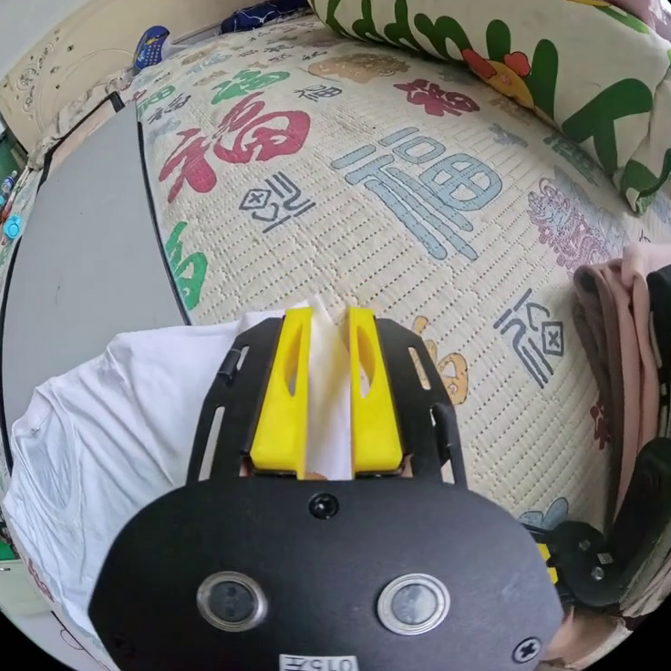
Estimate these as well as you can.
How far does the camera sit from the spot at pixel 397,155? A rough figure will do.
34 cm

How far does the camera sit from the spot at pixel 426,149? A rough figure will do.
34 cm

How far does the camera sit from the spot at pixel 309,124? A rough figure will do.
38 cm

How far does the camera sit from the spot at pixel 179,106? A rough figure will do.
49 cm

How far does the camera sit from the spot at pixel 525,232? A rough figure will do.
29 cm

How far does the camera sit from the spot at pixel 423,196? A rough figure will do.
31 cm

